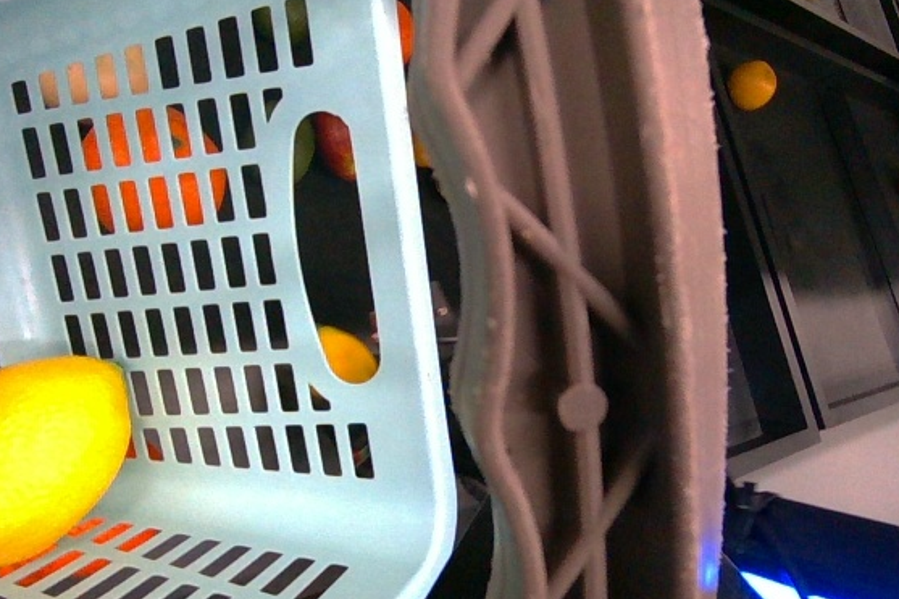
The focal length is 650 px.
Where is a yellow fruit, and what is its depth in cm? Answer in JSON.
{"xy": [50, 451], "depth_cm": 24.6}
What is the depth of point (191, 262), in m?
0.270
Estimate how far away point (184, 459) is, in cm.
28.8
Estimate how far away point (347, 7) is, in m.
0.219
